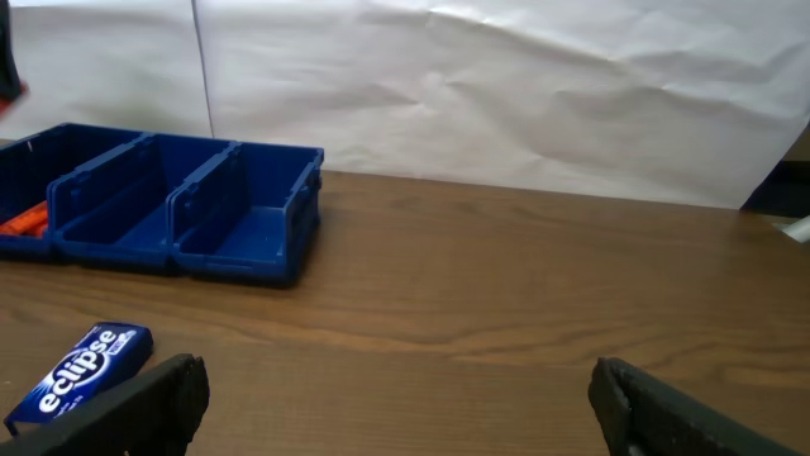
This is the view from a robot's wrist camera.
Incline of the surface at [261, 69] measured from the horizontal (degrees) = 89 deg
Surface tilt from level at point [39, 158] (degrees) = 87 deg
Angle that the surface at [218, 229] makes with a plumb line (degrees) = 2 deg
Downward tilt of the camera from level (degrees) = 30 deg
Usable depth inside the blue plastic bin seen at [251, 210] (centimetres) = 8.1 centimetres
